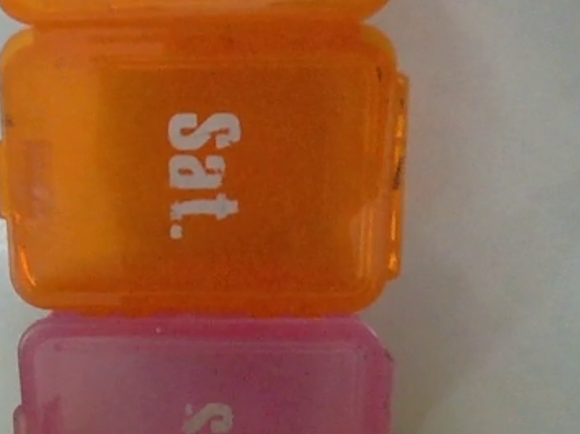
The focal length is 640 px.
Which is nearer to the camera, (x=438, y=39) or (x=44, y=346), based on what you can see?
(x=44, y=346)

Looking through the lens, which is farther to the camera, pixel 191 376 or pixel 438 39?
pixel 438 39

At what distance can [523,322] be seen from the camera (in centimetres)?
9.2

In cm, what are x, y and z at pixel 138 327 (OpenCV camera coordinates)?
(-1.5, 1.1, 6.3)

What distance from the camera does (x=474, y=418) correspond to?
0.094 meters

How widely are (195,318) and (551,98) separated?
0.055 meters

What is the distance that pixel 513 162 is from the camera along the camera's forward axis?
0.088m

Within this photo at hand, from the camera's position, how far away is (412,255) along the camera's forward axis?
3.55 inches

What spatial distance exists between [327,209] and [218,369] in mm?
19

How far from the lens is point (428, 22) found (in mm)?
85

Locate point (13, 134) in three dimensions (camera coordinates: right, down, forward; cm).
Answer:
(-2.7, -0.8, 6.0)

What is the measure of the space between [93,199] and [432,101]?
0.155ft

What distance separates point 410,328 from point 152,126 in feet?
0.164

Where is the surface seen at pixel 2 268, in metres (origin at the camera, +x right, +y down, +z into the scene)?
(-0.042, 0.007, 0.089)

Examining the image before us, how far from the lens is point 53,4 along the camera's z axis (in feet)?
0.189

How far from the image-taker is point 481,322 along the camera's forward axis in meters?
0.092

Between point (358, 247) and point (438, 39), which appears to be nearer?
point (358, 247)

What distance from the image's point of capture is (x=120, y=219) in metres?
0.061

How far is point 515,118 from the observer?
0.287ft

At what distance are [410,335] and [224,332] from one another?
0.037m
